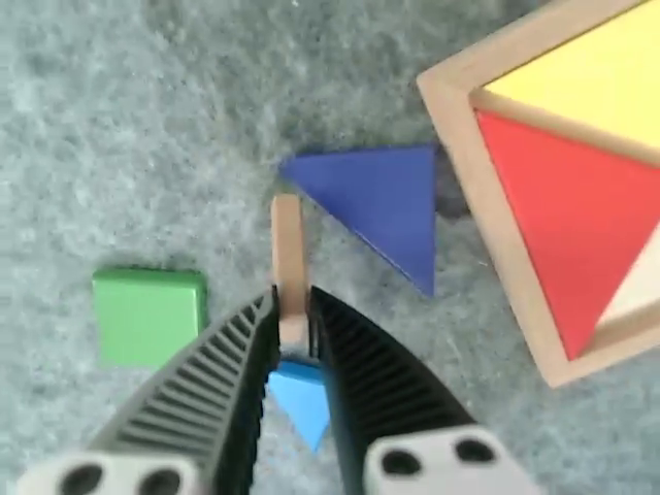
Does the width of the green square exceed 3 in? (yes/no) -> No
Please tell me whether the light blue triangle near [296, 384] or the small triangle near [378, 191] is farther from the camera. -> light blue triangle
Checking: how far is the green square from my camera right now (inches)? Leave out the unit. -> 5.7
